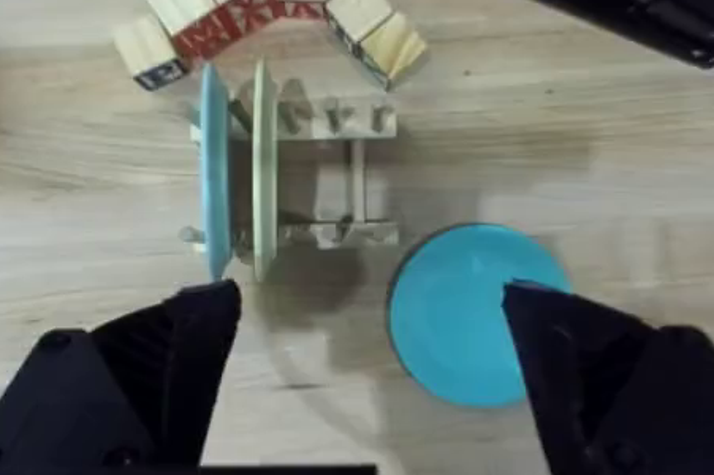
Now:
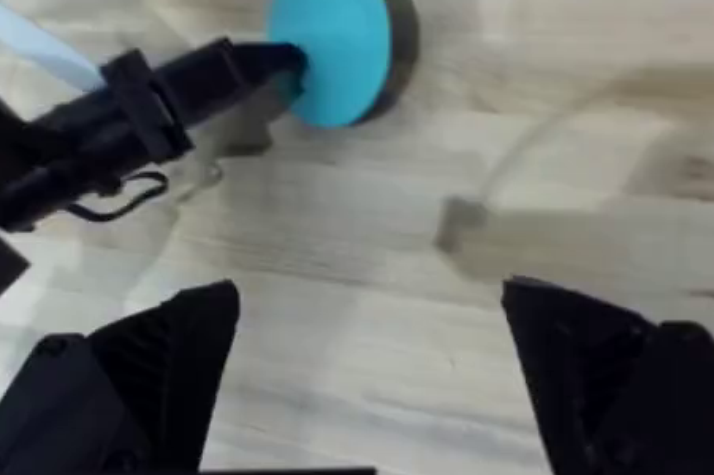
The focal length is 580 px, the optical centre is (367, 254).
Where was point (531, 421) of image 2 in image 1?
out of view
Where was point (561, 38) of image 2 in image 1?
[707, 276]
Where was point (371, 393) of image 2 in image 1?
out of view
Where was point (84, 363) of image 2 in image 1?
on the gripper
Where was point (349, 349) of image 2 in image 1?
out of view
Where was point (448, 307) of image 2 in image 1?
out of view
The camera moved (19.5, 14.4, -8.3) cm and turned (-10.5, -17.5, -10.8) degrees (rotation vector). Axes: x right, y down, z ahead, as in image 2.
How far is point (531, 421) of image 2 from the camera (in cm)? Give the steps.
Same point in image 1: out of view, so can't triangulate
Depth ≈ 42.1 cm
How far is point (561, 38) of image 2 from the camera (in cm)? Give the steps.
Same point in image 1: (707, 276)
Lens distortion: small
With the camera's turn undone = (707, 276) rotated by (10.5, 17.5, 10.8) degrees = (1004, 262)
Shift in x = 1004 - 561 = 443 px
Pixels from centre = 1004 - 367 = 637 px
Depth = (focal length * move right - pixels from centre * move ahead) / shift = (580 * 19.5 - 637 * (-8.3)) / 443 = (11310 - (-5287.1)) / 443 = 16597.1 / 443 = 37.5 cm
